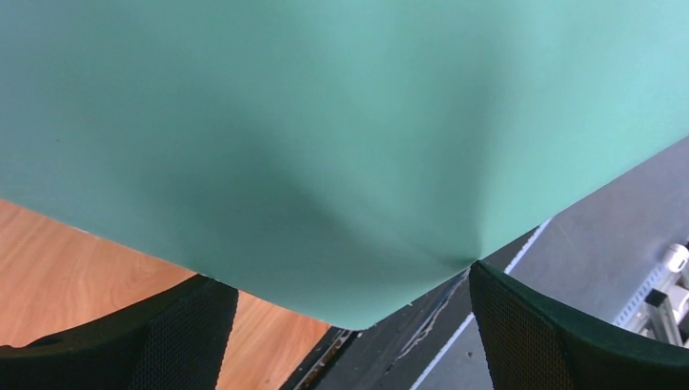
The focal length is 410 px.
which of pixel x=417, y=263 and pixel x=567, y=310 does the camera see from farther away Pixel x=417, y=263
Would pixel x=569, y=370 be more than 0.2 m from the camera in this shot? No
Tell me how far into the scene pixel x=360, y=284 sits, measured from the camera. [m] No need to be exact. ~0.15 m
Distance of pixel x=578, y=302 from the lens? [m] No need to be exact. ~0.58 m
